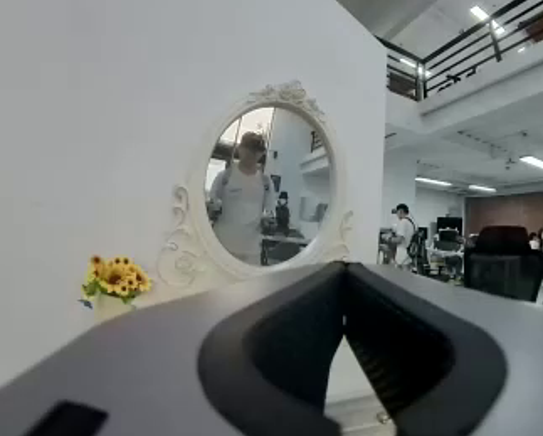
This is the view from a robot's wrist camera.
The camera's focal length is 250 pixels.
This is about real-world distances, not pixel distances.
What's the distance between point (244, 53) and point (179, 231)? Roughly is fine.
26 inches
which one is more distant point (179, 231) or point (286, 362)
point (179, 231)
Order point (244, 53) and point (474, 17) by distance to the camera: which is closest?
point (244, 53)
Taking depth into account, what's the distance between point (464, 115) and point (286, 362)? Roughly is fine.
127 inches
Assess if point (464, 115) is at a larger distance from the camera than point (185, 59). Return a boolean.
true
